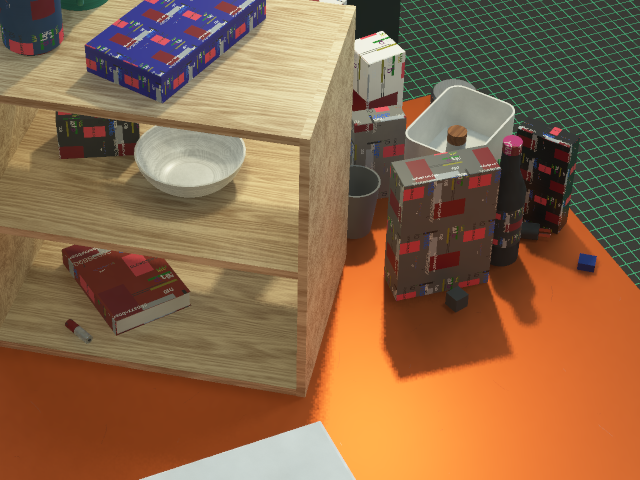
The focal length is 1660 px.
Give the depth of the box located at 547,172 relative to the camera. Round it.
2.6m
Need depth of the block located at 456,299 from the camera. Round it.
2.6m
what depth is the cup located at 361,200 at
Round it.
2.6m
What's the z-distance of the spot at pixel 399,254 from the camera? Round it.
2.5m
